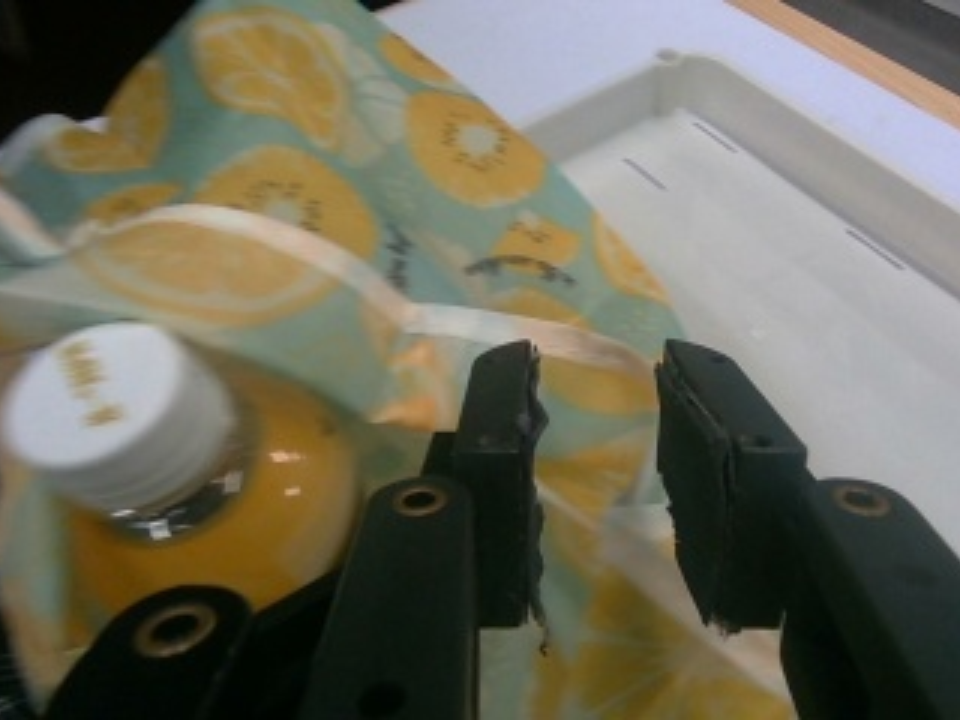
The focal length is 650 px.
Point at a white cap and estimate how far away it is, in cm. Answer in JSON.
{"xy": [115, 412], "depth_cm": 10.6}
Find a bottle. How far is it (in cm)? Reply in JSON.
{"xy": [190, 457], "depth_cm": 11.4}
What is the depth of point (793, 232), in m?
0.344
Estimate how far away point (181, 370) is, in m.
0.112
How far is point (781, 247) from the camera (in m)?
0.338
